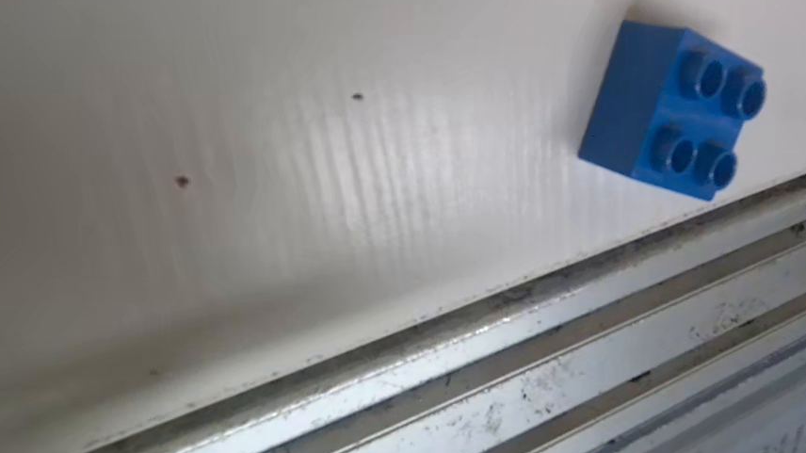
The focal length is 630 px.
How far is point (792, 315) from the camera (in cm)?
23.3
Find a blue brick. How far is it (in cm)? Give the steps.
Pixel: (679, 100)
Edge pixels: (602, 84), (740, 130)
Apparent size = √((740 − 602)² + (130 − 84)²) = 145 px
Actual size ≈ 3.5 cm
Depth = focal length × actual size ÷ apparent size = 630 × 3.5 ÷ 145 = 15.2 cm
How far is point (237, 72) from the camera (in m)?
0.111
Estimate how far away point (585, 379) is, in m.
0.187
